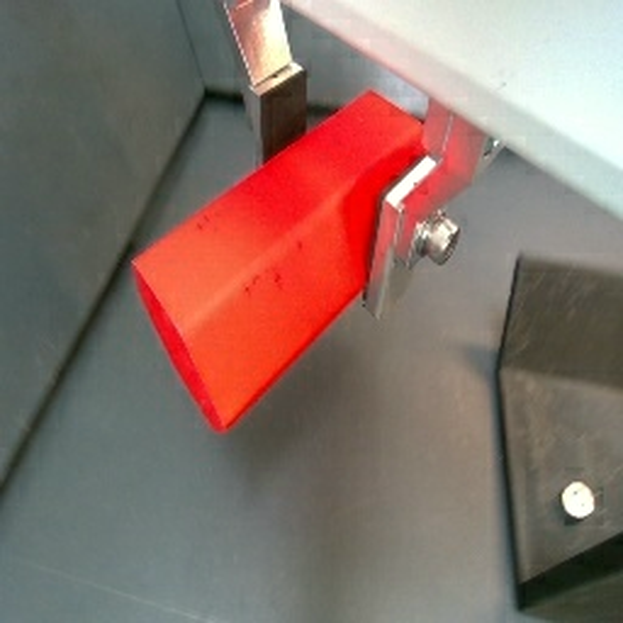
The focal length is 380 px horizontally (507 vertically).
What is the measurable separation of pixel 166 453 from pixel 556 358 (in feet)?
0.593

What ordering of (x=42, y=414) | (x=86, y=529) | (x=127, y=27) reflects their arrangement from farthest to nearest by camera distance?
(x=127, y=27), (x=42, y=414), (x=86, y=529)

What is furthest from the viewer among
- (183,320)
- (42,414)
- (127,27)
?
(127,27)

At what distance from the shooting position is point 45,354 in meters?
0.176

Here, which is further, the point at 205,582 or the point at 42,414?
the point at 42,414

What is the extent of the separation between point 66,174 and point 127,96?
62mm

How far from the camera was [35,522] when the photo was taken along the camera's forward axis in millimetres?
155

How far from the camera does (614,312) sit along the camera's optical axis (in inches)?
6.64

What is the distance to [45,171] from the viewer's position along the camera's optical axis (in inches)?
7.53

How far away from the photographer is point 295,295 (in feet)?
0.408

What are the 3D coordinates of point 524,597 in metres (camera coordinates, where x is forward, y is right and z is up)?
(0.137, 0.080, -0.077)

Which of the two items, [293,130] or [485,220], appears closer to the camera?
[293,130]

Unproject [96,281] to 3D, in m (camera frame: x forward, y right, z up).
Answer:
(0.201, -0.110, 0.013)

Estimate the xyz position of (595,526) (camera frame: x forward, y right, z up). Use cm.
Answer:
(14.7, 11.3, -6.2)

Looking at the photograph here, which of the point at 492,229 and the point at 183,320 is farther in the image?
the point at 492,229

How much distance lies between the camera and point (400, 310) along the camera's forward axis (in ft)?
0.671

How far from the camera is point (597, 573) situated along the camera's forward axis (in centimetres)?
10.5

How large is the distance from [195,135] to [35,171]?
4.49 inches

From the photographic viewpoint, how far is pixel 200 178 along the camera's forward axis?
10.02 inches

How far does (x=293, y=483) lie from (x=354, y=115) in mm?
117

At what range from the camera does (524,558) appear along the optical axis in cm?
14.2

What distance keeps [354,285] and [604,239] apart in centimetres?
18.8

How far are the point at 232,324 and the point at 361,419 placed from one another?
0.284 feet
